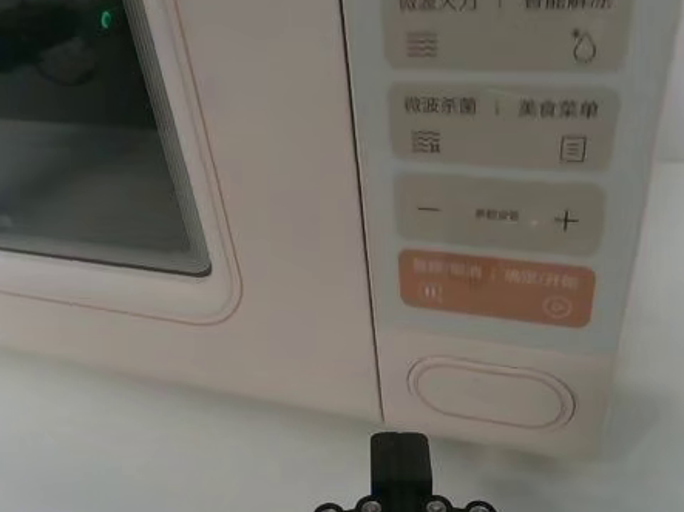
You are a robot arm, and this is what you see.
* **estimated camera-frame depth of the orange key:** 18.6 cm
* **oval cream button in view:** yes
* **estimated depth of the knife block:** not in the image
